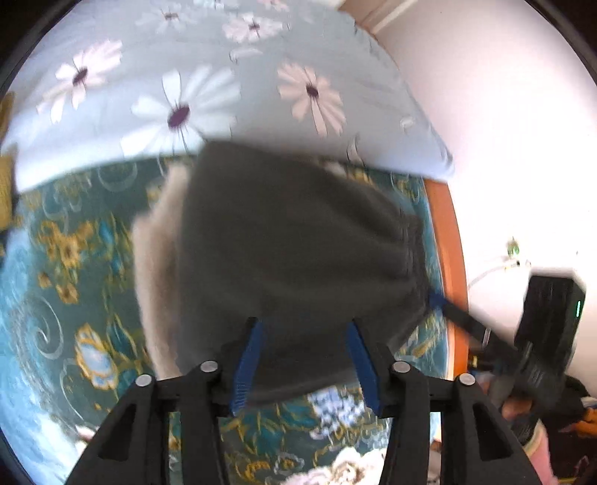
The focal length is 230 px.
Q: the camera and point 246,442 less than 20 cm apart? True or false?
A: False.
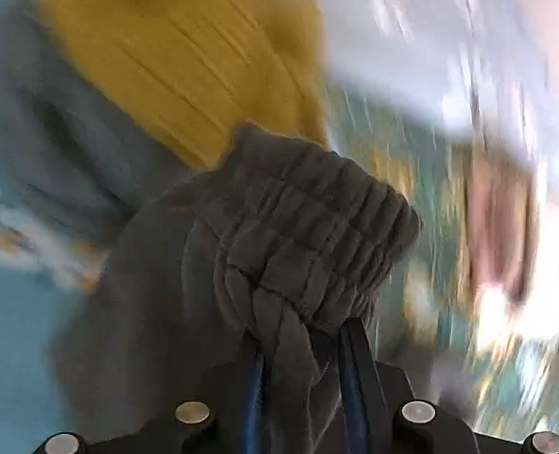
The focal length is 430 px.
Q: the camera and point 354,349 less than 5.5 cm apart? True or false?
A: False.
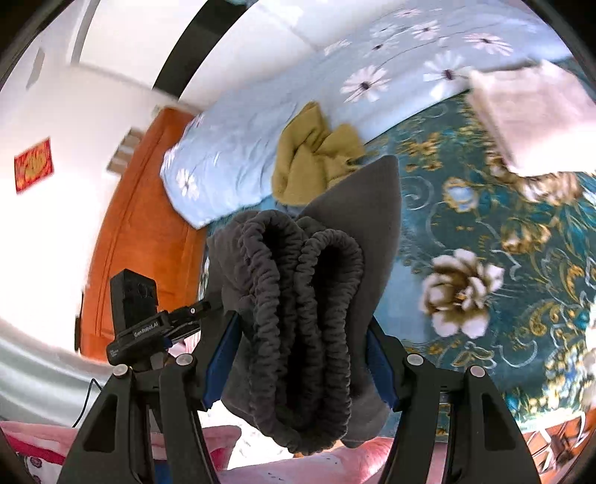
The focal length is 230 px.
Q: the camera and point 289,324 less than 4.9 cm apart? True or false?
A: False.
